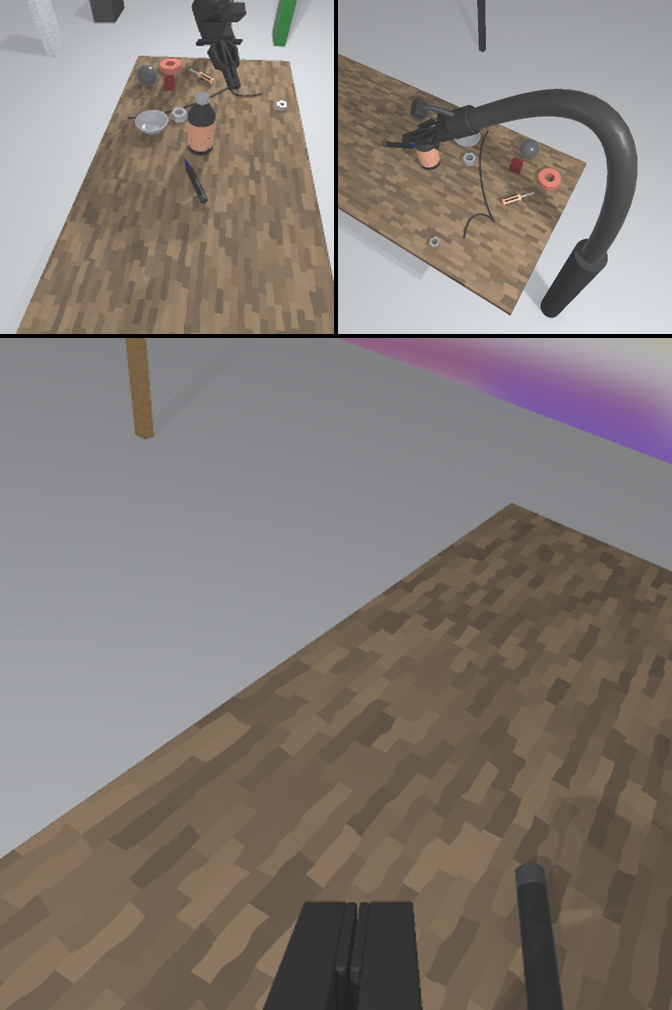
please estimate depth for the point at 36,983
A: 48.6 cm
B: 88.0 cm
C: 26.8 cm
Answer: C: 26.8 cm
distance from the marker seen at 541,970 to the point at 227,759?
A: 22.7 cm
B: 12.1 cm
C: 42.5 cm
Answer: A: 22.7 cm
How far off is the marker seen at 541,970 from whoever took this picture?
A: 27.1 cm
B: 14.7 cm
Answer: A: 27.1 cm
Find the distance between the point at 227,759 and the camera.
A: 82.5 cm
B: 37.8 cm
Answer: B: 37.8 cm
